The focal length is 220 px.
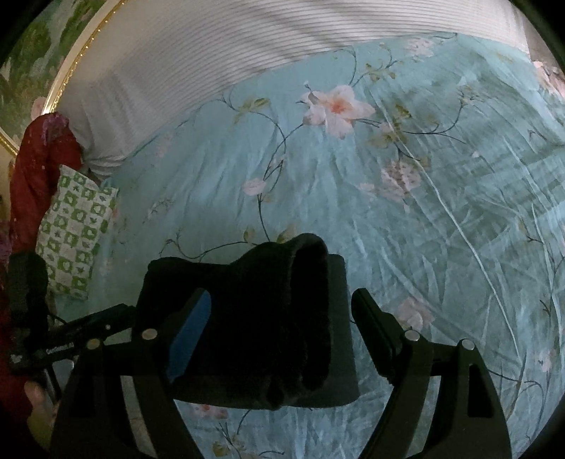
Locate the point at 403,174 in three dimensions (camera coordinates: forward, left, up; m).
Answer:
(0.206, -0.134, 0.065)

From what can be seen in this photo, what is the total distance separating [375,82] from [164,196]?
0.412 m

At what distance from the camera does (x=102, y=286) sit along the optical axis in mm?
358

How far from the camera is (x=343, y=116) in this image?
26.9cm

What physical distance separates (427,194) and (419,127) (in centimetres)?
10.0

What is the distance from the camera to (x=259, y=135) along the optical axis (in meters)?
0.309

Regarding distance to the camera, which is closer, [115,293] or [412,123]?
[412,123]

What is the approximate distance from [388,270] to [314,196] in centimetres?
11.4

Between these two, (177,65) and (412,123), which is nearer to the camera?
(412,123)

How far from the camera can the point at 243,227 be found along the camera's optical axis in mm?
261

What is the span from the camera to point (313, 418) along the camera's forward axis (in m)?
0.145

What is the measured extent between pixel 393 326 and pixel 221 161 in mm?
323

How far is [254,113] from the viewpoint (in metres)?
0.322

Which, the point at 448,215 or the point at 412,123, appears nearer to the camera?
the point at 448,215

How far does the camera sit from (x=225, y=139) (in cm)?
33.3

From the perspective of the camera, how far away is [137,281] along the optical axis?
0.314 metres

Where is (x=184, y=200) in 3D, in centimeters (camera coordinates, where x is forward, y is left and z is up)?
(33.0, 15.8, 5.6)
